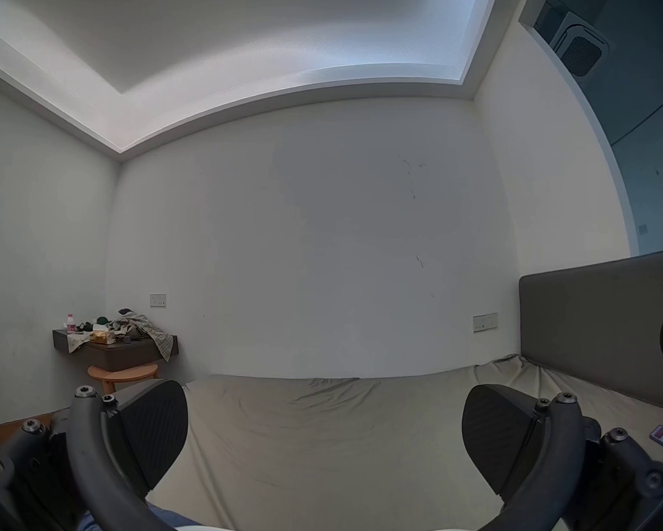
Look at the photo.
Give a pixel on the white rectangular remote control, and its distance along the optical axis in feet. Not found.
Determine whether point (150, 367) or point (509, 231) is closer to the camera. point (150, 367)
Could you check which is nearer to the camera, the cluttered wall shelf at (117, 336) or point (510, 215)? cluttered wall shelf at (117, 336)
